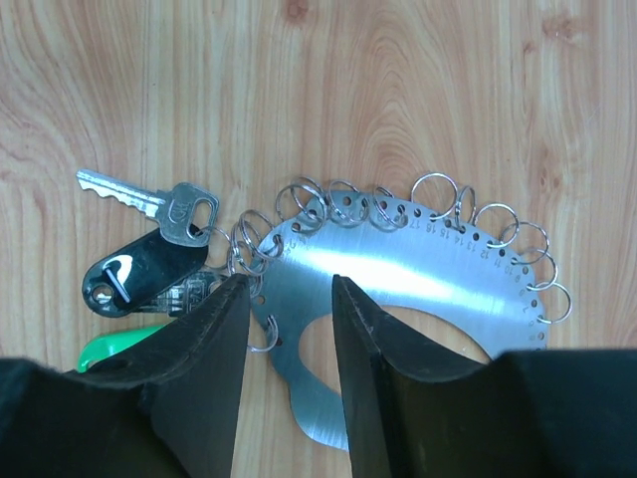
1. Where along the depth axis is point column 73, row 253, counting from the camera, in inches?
About 5.9 in from the camera.
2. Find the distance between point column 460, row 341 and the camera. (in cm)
Maybe 22.5 cm.
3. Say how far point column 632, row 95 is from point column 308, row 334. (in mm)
Around 266 mm, point to point.
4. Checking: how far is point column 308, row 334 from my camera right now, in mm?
I'd estimate 188 mm.
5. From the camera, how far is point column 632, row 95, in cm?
Looks like 28.6 cm.
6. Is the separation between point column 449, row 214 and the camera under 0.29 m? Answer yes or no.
Yes
